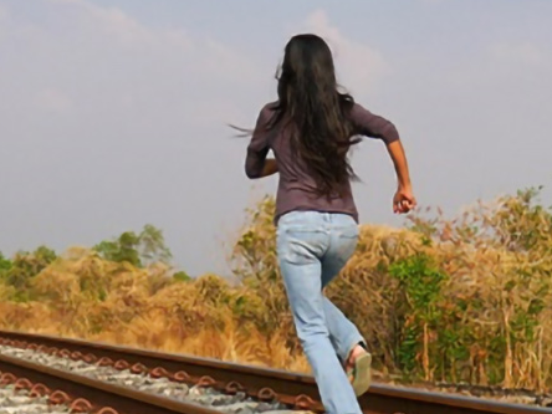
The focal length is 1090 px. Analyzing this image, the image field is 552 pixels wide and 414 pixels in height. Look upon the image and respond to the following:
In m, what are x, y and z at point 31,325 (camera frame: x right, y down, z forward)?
(-5.90, 2.85, 26.44)

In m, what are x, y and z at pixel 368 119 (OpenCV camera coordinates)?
(0.48, -0.45, 5.65)

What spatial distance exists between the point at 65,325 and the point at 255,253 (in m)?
10.9

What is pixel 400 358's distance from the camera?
1213 centimetres

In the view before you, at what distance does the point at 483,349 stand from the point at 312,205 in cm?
610

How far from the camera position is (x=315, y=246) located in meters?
5.59

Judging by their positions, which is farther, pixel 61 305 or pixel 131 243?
pixel 131 243

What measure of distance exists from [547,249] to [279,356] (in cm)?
361

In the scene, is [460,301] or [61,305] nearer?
[460,301]

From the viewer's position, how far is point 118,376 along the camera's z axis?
445 inches

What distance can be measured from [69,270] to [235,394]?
2511 centimetres

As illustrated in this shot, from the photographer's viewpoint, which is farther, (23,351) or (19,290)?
(19,290)

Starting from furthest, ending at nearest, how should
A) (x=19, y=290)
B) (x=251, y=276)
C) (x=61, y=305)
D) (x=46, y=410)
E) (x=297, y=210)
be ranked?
(x=19, y=290)
(x=61, y=305)
(x=251, y=276)
(x=46, y=410)
(x=297, y=210)

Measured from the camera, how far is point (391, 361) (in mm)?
12291

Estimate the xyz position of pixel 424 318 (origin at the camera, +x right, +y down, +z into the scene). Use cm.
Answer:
(158, 118, 1172)

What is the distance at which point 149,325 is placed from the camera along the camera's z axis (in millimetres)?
17812

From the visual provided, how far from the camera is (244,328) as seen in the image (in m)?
14.9

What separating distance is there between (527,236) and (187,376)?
3.84 metres

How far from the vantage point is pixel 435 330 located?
38.4 feet

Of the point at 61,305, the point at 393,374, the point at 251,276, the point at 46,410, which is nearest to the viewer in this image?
the point at 46,410

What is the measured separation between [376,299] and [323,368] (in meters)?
6.69

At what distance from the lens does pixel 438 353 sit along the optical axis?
38.2 ft

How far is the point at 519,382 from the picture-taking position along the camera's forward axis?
10.6 meters
